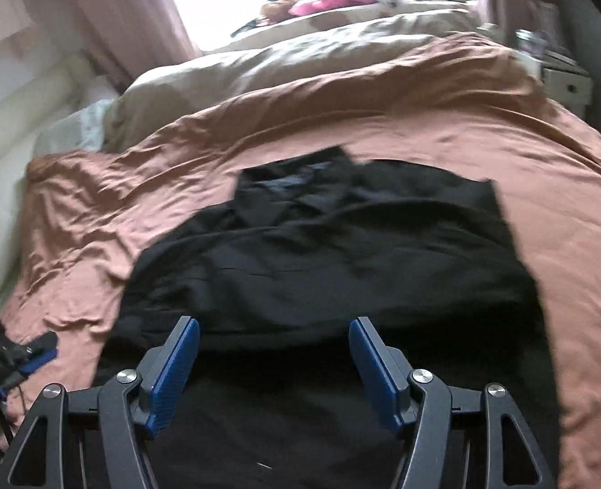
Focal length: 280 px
The photo places the surface at (307,409) at a depth of 223 millimetres.
Relative to the camera, the surface at (154,342) sits at a depth of 305 millimetres.
Of the surface at (322,425) and the surface at (312,476), the one in front from the camera's view is the surface at (312,476).
Between the surface at (325,485) and the surface at (190,425), the object deeper in the scene is the surface at (190,425).
The surface at (241,464) appears at a camera distance of 192 millimetres.
The surface at (325,485) lies at a distance from the surface at (307,409) of about 76 millimetres.
